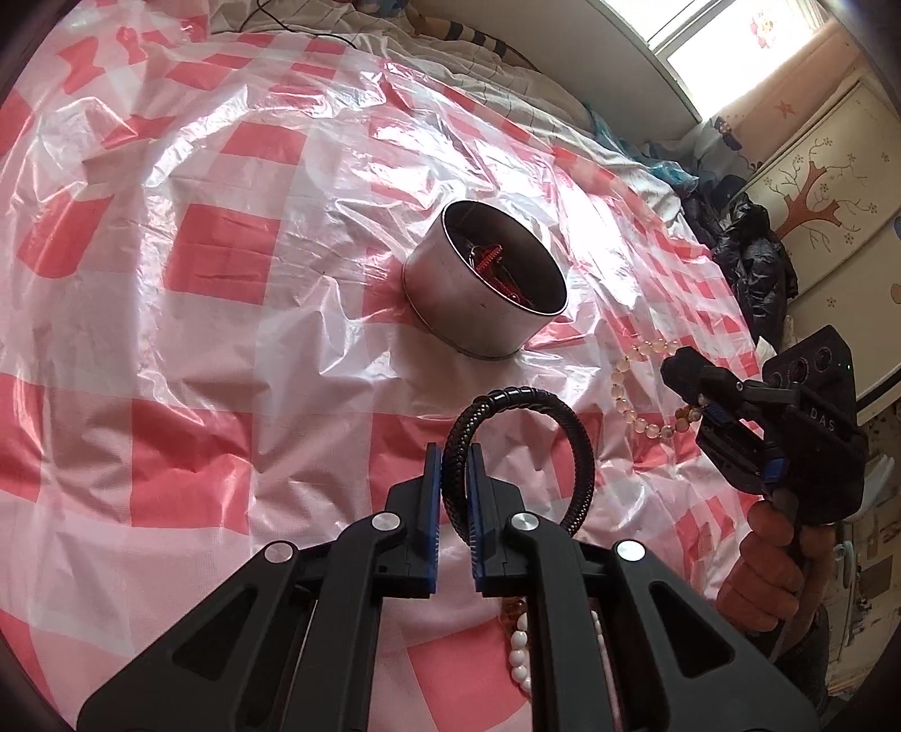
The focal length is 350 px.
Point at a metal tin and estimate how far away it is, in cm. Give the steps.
Pixel: (461, 308)
Edges: (424, 239), (543, 327)
Size in the image = √((543 - 424)² + (327 - 239)²) = 148 px
Actual size ≈ 8.5 cm
Distance = focal length × actual size / size in the image = 350 × 8.5 / 148 = 20.1 cm
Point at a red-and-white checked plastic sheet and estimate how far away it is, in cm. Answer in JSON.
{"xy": [220, 372], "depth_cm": 12.6}
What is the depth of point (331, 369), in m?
0.153
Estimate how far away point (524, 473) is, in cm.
18.5
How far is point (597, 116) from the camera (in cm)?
78.2
